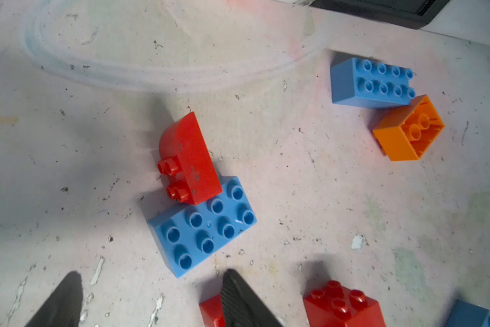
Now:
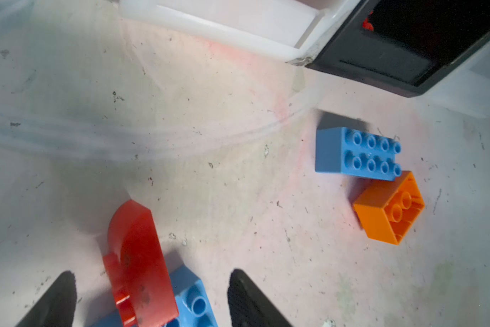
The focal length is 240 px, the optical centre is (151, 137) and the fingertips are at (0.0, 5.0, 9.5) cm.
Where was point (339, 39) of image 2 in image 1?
out of view
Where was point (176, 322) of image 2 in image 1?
[220, 204]
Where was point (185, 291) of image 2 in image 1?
[225, 184]
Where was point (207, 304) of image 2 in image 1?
[244, 194]
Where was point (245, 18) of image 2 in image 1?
out of view
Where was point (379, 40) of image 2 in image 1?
out of view
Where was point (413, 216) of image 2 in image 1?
[433, 135]
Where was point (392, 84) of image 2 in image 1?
[397, 16]
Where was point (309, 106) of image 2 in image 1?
[321, 47]
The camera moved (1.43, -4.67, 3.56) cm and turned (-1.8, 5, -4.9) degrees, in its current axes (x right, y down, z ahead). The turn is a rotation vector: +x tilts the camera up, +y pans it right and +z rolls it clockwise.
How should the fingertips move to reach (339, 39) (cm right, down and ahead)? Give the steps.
Match in image 1: out of view, so can't triangulate
Depth by eye: about 13.9 cm
Right of the camera: about 10.9 cm
Down from the camera: about -5.4 cm
Offset = (right, down, depth) - fingertips = (10.9, -5.4, 13.9) - (0.0, 5.0, 9.5) = (10.9, -10.4, 4.4) cm
Between the fingers? no
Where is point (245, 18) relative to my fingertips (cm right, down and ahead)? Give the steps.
Match in image 1: out of view, so can't triangulate
Depth by eye: about 12.4 cm
Right of the camera: about 4.9 cm
Down from the camera: about -5.8 cm
Offset = (right, down, depth) - fingertips = (4.9, -5.8, 12.4) - (0.0, 5.0, 9.5) = (4.9, -10.8, 2.9) cm
Between the fingers? no
